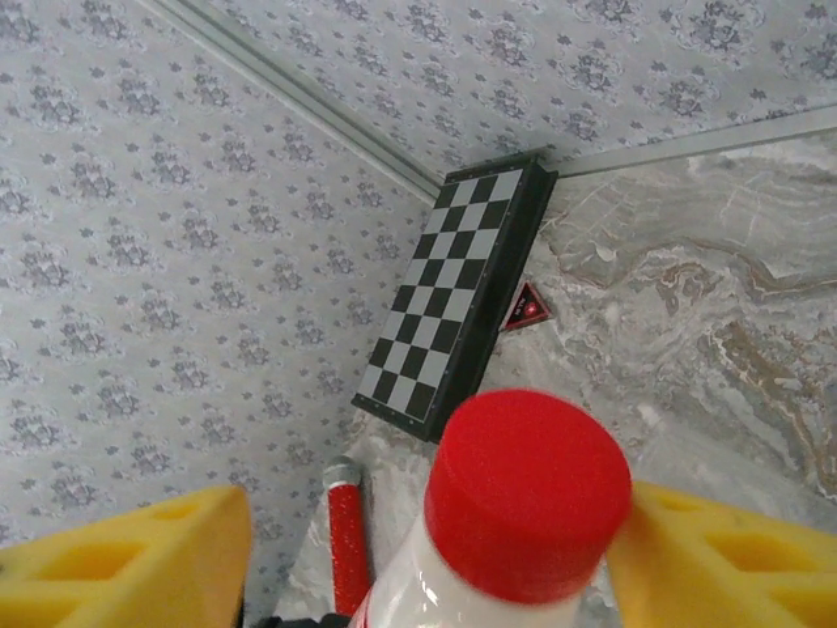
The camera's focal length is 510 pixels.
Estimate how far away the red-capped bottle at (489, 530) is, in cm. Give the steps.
Physical size ~ 2.8 cm
Edge pixels: (426, 499), (590, 579)
Apparent size = sqrt((590 - 426)**2 + (579 - 499)**2) = 182 px
Distance = focal length * physical size / apparent size = 510 * 2.8 / 182 = 7.8 cm
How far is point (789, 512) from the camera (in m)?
0.319
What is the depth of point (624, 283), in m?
0.483
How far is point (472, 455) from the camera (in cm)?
8.0
